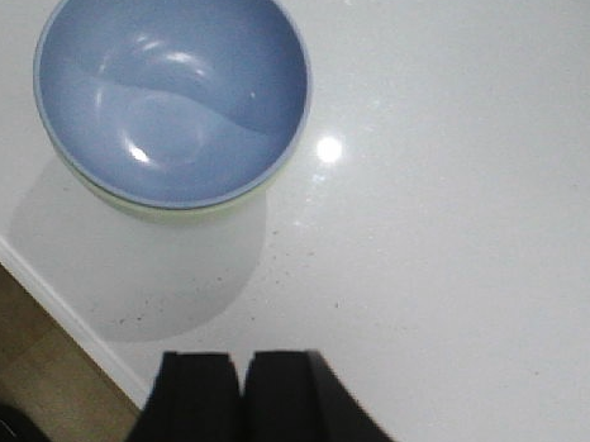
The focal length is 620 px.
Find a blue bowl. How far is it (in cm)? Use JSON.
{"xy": [172, 70], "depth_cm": 36.1}
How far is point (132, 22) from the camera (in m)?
0.339
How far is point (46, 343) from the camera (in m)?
1.038
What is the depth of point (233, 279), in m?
0.343
